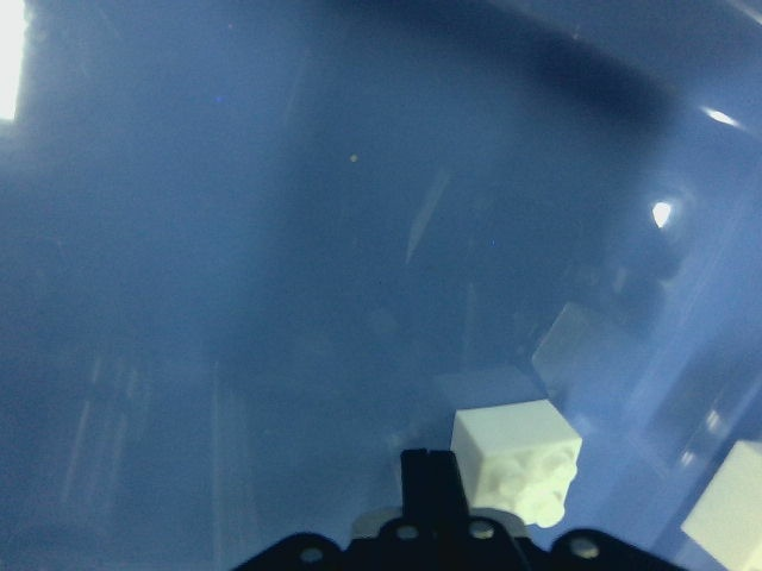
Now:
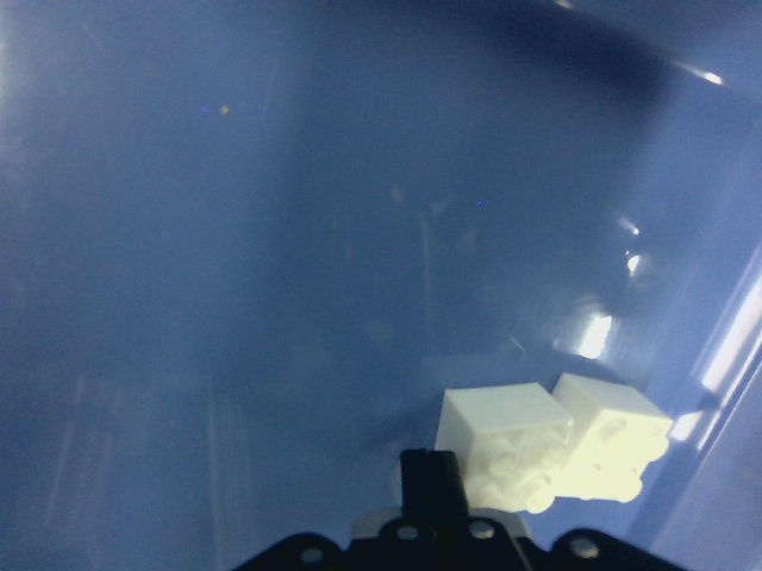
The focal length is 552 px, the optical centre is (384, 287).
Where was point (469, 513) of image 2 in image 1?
on the gripper
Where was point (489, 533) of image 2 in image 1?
on the gripper
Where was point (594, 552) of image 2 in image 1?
on the gripper
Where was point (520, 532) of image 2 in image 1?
on the gripper
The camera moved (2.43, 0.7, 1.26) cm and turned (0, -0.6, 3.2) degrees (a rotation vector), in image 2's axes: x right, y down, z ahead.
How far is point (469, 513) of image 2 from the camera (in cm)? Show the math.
Match in image 1: it moves with the camera, so can't triangulate
Estimated depth ≈ 12.5 cm
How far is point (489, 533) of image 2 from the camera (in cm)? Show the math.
Match in image 1: it moves with the camera, so can't triangulate
Estimated depth ≈ 11.2 cm
